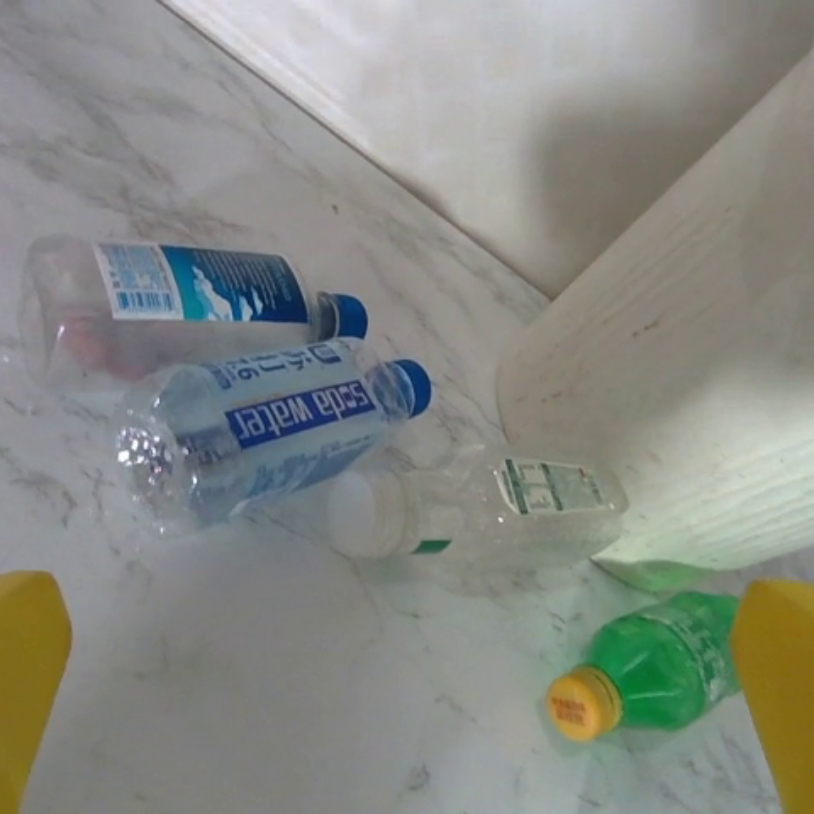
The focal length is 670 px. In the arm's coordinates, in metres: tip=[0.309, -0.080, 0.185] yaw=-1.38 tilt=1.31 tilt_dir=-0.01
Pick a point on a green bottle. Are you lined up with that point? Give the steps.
Green bottle: pixel (650, 677)
Where the gripper would land, going straight down: (59, 800)
Gap right in the picture ≈ 0.240 m
Gap up in the picture ≈ 0.074 m
Picture right, in the arm's axes = (cos(yaw), sin(yaw)) = (cos(-1.38), sin(-1.38)) = (0.190, -0.982)
Picture up, in the arm's axes = (-sin(yaw), cos(yaw)) = (0.982, 0.190)
Move = gap right · picture right + gap up · picture up = 0.240 · (0.190, -0.982) + 0.074 · (0.982, 0.190) = (0.118, -0.222) m
Goal = tip + move = (0.309, -0.080) + (0.118, -0.222) = (0.427, -0.302) m
Distance to move = √(0.118² + (-0.222)²) = 0.251 m
Lined up (within 0.02 m)? 0.251 ≥ 0.02, so no
